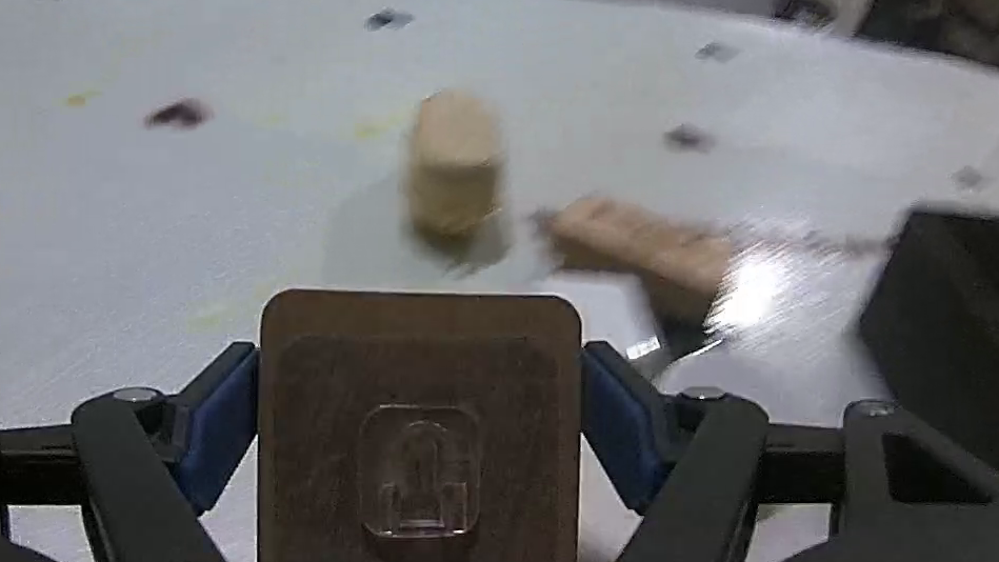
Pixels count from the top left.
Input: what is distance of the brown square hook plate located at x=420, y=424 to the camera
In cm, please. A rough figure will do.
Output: 11 cm
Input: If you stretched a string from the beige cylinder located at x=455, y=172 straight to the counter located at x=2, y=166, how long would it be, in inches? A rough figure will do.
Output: 8 in
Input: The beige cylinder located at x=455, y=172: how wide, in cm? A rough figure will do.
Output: 4 cm
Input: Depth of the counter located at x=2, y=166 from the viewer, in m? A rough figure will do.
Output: 0.34 m
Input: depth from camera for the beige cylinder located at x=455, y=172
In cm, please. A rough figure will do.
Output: 32 cm
